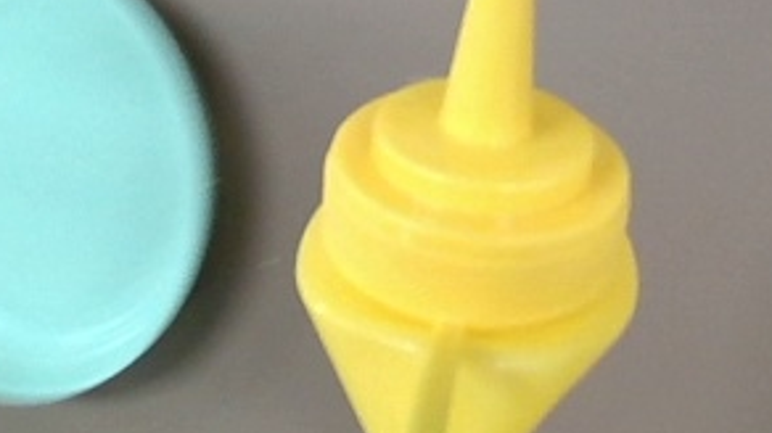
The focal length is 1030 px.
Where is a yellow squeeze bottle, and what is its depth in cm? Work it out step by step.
Location: (466, 252)
Endpoints: (320, 335), (631, 309)
Size in the image = sqrt((631 - 320)**2 + (335 - 309)**2) = 312 px
True size ~ 4.1 cm
Distance from the camera = focal length * true size / size in the image = 1030 * 4.1 / 312 = 13.5 cm
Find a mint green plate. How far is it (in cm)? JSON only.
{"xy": [14, 178], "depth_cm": 45.0}
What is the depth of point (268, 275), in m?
0.426
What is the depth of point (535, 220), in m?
0.126
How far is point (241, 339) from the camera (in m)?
0.433
